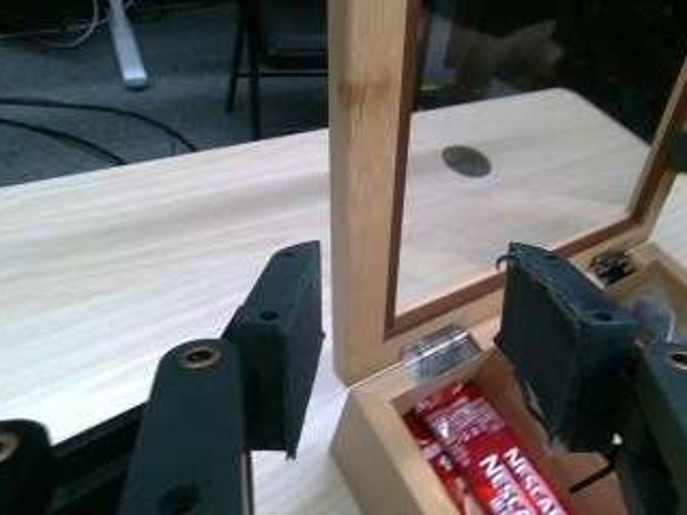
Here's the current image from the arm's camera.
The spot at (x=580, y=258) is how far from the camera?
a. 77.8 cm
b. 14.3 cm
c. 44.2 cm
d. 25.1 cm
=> d
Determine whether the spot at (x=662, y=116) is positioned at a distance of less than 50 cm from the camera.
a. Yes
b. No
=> a
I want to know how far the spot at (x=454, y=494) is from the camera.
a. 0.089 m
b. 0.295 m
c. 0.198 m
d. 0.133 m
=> c
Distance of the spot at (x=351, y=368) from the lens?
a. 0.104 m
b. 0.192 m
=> b
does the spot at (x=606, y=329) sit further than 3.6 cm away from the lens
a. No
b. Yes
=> b
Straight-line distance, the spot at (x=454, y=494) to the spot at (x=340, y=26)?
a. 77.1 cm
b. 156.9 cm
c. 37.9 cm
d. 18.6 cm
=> d
